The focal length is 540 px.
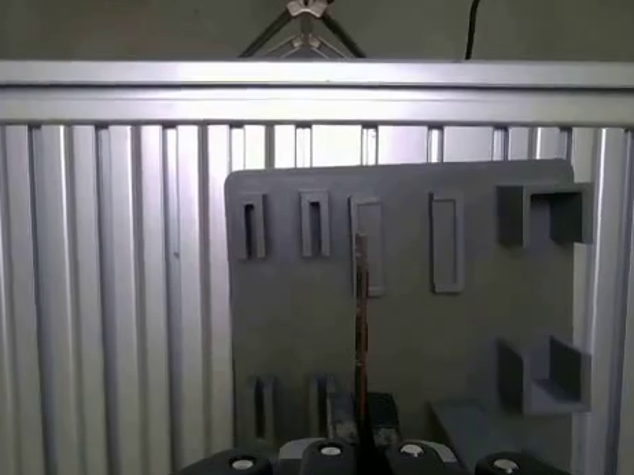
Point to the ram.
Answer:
[358,308]

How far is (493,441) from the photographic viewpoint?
0.912ft

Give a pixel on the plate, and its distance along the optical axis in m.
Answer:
[421,337], 0.325 m

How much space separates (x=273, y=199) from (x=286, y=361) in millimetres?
97

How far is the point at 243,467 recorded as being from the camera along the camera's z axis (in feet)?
0.348

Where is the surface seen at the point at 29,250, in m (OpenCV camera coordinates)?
(-0.171, 0.008, 0.320)

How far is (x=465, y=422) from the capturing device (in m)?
0.301

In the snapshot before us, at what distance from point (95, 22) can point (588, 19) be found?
1012 mm

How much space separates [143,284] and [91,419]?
91 millimetres

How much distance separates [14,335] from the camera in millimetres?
325

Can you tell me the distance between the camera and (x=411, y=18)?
110.0 centimetres

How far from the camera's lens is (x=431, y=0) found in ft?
3.604

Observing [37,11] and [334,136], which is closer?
[334,136]

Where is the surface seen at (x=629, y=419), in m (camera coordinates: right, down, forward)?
(0.198, 0.116, 0.341)

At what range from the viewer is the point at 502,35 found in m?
1.116

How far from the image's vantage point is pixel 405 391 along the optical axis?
1.074ft

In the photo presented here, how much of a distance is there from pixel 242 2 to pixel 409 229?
92.9 cm

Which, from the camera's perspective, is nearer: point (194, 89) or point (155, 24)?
point (194, 89)
